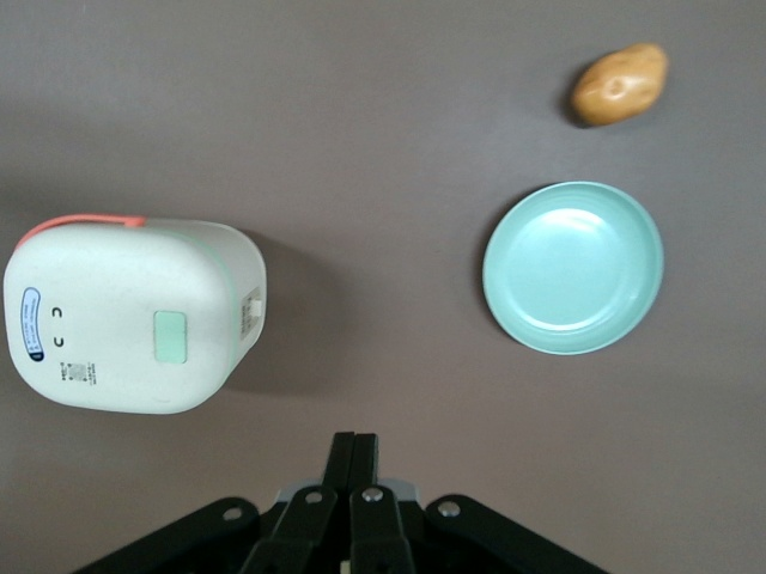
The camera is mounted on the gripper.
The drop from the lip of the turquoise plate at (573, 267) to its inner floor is 1.5 cm.
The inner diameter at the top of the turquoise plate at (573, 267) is 18.6 cm.
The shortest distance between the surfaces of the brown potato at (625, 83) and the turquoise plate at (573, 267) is 5.9 cm.
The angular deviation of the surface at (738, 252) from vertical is 90°.
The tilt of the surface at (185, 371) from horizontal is 11°.
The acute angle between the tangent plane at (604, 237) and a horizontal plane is 2°.
